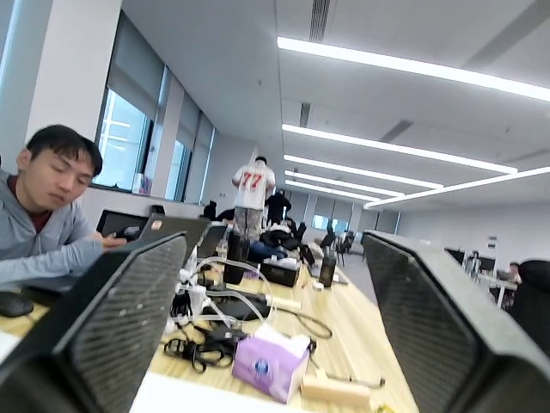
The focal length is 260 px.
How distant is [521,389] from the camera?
46mm

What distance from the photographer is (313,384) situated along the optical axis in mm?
493

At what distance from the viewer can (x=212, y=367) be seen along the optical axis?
0.508 m

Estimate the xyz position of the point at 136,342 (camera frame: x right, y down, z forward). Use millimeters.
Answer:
(-37, 32, 70)

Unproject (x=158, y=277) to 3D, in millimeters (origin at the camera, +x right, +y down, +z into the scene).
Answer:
(-35, 17, 79)

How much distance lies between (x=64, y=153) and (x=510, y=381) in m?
0.926

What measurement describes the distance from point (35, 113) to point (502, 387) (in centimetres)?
189.0

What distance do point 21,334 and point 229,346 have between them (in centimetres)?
38.1

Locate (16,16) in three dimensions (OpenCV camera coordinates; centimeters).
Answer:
(-133.0, -105.3, 127.2)

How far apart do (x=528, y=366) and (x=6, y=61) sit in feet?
6.782

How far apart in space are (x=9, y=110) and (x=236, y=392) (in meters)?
1.762

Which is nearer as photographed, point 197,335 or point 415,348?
point 415,348

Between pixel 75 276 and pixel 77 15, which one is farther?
pixel 77 15

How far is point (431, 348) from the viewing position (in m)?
0.063

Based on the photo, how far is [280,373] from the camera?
46.5 centimetres

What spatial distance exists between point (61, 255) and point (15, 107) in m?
1.146

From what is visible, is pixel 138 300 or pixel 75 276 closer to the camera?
pixel 138 300

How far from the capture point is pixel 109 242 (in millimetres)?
837

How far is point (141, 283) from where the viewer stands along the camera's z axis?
0.070 meters

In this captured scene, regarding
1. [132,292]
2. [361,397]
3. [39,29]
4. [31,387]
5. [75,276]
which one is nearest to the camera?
[31,387]

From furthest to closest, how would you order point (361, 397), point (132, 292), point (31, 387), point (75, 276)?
point (75, 276) → point (361, 397) → point (132, 292) → point (31, 387)

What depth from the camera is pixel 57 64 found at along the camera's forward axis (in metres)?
1.365

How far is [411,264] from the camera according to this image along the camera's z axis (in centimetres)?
7.0
